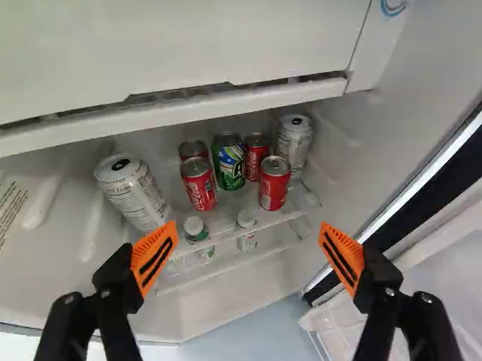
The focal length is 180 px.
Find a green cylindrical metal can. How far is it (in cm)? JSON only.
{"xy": [229, 162], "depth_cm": 33.9}
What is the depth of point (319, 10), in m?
0.135
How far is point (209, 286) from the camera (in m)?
0.598
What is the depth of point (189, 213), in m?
0.404
